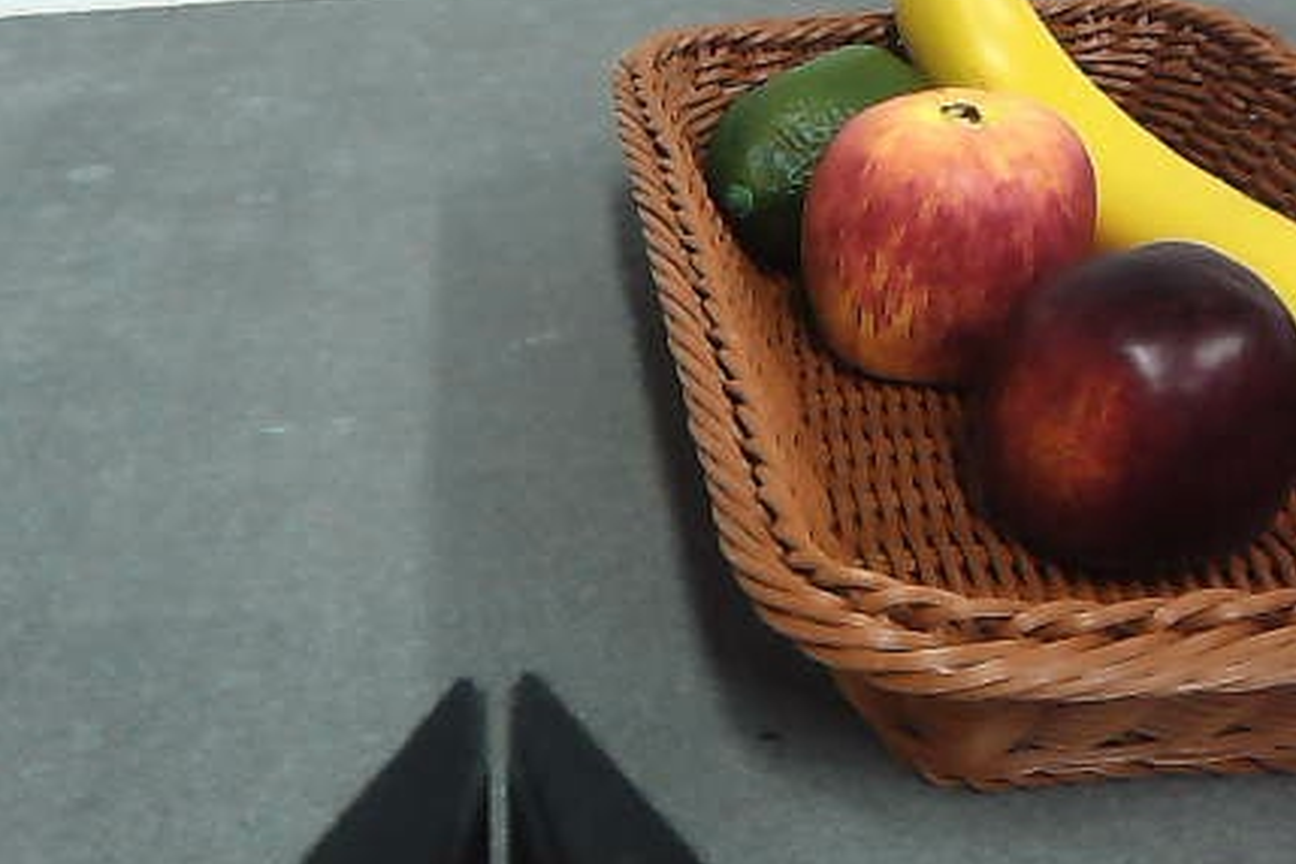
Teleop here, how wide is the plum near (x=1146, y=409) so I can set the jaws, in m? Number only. 0.060
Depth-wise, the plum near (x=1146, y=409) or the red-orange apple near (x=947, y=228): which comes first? plum
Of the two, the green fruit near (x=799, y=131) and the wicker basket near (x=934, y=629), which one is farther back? green fruit
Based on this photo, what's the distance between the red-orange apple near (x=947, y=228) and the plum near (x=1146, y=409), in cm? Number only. 7.4
